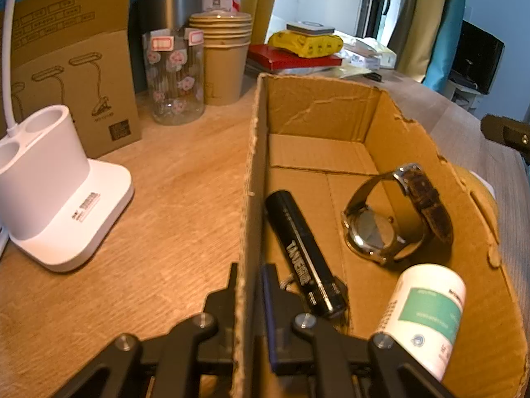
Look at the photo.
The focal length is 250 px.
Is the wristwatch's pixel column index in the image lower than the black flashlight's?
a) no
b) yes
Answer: a
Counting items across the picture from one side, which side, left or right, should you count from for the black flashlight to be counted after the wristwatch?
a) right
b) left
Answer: a
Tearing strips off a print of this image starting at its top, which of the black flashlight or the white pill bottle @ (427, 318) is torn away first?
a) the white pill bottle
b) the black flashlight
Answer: b
